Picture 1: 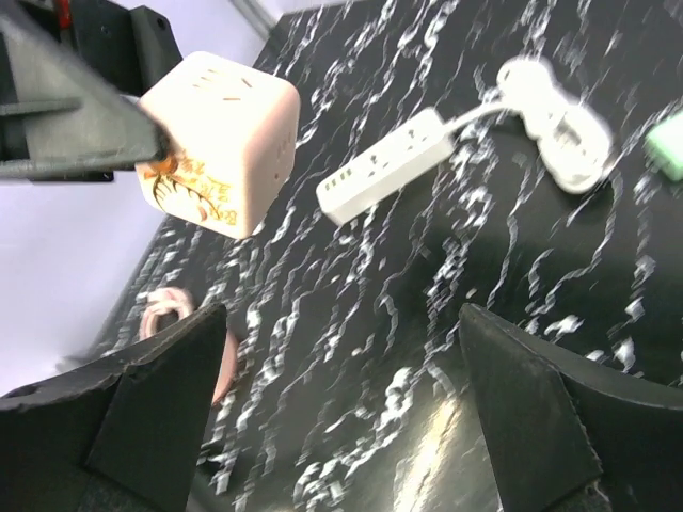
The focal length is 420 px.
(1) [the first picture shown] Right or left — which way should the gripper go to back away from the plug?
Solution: Right.
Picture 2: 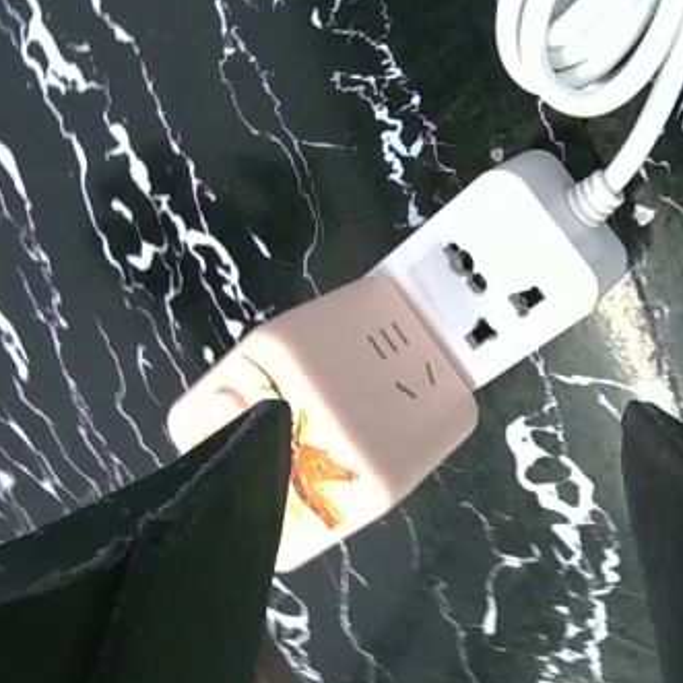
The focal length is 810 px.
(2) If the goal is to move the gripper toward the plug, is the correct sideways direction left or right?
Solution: Right.
